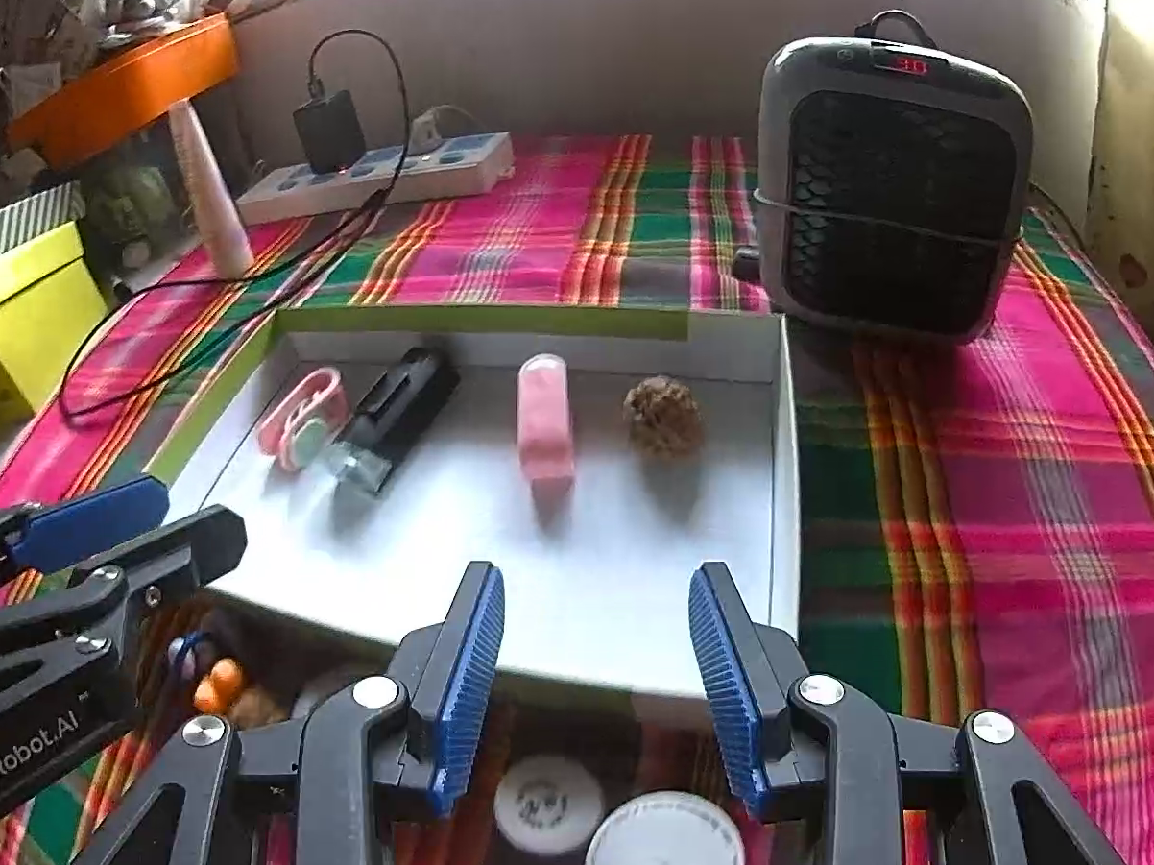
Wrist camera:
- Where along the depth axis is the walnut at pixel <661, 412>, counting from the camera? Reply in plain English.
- It's about 198 millimeters away.
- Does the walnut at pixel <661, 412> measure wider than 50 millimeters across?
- No
